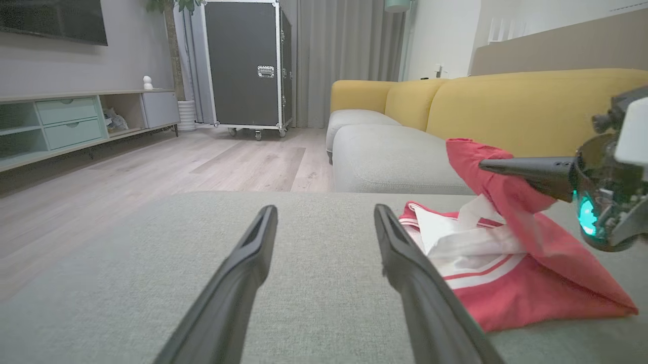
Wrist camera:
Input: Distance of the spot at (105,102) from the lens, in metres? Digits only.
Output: 2.13
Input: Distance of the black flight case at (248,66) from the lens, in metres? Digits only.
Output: 2.38
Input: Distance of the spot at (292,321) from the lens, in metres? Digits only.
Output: 0.22
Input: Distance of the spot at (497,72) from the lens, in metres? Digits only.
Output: 1.42
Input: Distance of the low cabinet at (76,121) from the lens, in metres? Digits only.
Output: 1.56
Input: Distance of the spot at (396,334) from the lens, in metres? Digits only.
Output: 0.21
